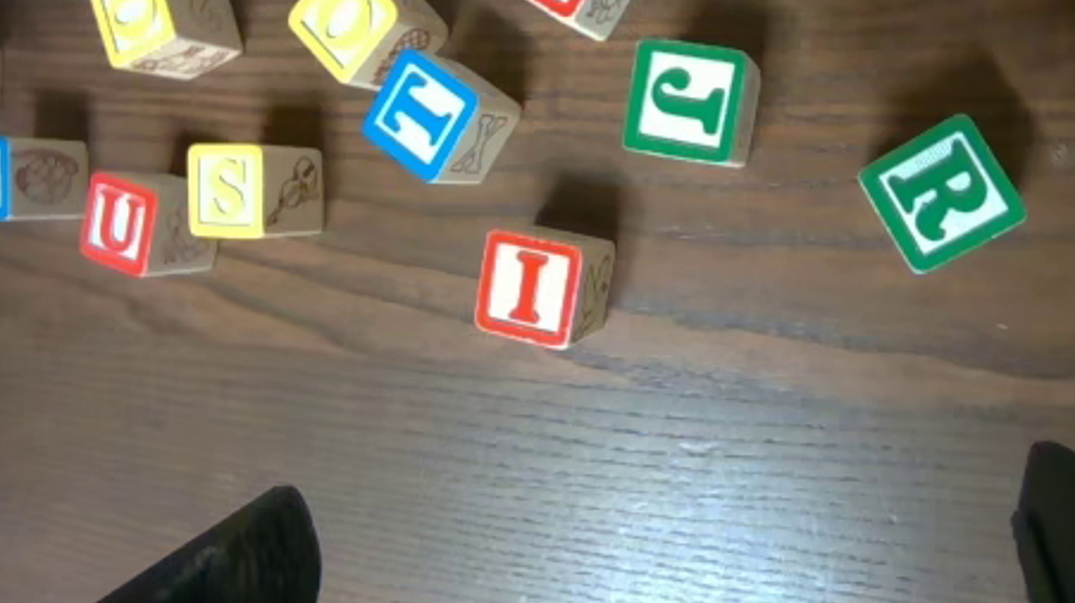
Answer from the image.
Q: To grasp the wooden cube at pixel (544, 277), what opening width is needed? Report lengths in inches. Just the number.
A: 1.5
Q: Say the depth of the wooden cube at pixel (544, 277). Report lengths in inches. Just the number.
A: 8.6
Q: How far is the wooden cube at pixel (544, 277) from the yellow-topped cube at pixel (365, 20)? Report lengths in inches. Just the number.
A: 3.7
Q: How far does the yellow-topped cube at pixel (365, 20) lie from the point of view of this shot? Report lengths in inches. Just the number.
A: 9.1
